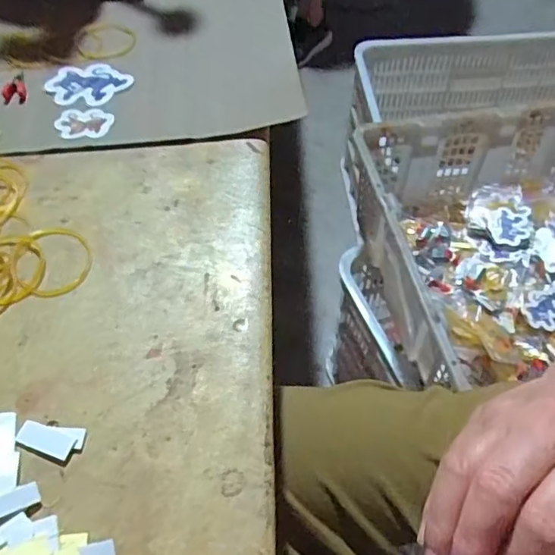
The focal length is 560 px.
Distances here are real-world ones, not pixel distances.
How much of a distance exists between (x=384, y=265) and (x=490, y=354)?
218 millimetres

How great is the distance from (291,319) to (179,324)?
0.816m

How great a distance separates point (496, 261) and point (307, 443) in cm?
52.6

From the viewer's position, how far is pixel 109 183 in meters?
0.363

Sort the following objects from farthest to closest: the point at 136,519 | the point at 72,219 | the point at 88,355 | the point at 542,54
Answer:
the point at 542,54
the point at 72,219
the point at 88,355
the point at 136,519

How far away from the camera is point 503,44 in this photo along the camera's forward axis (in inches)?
42.67

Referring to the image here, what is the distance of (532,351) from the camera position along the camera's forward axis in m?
0.724

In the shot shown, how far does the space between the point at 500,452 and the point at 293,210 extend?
1030 mm

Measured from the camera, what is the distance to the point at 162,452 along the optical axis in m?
0.265

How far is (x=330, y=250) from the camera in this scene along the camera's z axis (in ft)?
4.183

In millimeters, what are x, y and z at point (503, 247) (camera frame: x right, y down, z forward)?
(318, -42, 787)

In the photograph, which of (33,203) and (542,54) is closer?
(33,203)

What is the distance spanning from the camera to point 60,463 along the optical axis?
26.0cm

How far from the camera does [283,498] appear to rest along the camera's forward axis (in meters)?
0.350

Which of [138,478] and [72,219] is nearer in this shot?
[138,478]

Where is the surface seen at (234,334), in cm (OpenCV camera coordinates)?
(-2.3, 3.1, 30.2)

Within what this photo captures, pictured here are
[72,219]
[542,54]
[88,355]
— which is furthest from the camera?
[542,54]

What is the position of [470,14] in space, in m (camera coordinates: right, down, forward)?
(0.552, -0.754, 1.596)

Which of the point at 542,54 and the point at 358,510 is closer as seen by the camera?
the point at 358,510

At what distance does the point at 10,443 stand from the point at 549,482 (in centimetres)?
24.2

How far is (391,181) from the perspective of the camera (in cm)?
87.1

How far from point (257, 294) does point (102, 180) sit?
0.442ft

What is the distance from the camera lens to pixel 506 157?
33.30 inches
